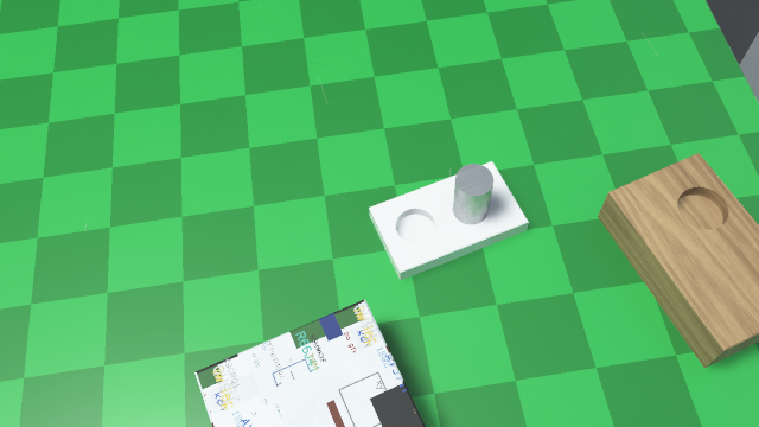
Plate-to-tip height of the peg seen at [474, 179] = 1.0 inches
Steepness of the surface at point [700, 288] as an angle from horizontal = 0°
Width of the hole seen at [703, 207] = 0.8 inches
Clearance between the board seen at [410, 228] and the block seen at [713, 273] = 1.3 inches
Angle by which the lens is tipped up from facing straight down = 30°
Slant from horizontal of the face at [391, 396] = 0°
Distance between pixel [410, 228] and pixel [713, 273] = 5.0 inches
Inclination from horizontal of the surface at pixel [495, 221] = 0°
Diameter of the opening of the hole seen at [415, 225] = 0.7 inches
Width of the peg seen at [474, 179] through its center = 0.6 inches
